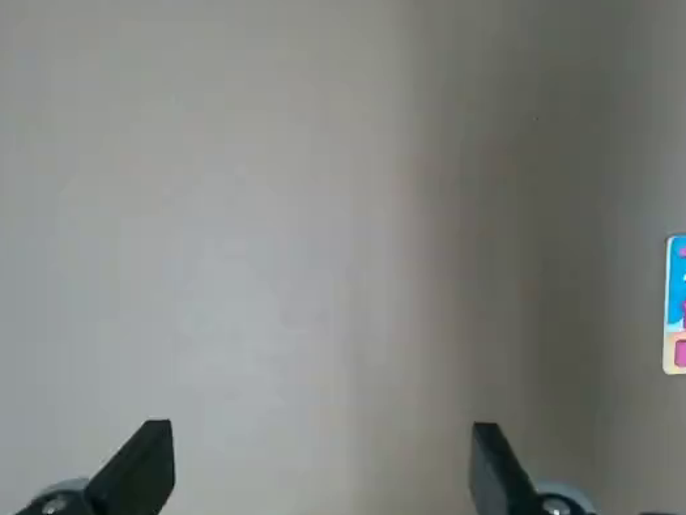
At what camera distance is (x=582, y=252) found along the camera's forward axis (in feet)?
2.02

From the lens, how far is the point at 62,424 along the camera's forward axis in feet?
2.16

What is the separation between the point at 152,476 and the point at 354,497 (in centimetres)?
60.2

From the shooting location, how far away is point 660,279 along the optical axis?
618 mm

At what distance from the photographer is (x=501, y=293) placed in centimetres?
62.4

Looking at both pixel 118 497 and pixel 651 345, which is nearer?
pixel 118 497

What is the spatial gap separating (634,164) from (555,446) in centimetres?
36.9

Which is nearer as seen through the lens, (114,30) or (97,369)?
(114,30)

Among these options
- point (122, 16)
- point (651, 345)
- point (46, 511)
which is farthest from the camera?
point (651, 345)

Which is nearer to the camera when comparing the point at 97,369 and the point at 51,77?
the point at 51,77

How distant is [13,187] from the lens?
619 millimetres

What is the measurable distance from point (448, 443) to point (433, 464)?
3.5 cm

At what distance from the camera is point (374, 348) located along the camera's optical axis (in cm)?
63.6

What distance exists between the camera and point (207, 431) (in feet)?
2.15

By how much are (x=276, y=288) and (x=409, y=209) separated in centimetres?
18.9

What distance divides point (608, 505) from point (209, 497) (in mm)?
532

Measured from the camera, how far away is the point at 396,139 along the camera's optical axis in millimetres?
603

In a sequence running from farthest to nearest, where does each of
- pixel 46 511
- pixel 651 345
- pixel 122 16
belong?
pixel 651 345
pixel 122 16
pixel 46 511

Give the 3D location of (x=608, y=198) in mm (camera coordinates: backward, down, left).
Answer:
(-607, -72, -322)

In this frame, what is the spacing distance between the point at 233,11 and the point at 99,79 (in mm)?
176

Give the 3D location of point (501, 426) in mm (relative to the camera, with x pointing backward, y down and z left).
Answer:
(-647, 219, -205)

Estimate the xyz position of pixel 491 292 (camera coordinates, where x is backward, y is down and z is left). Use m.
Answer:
(-0.624, 0.043, -0.185)

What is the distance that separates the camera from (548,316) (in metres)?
0.63
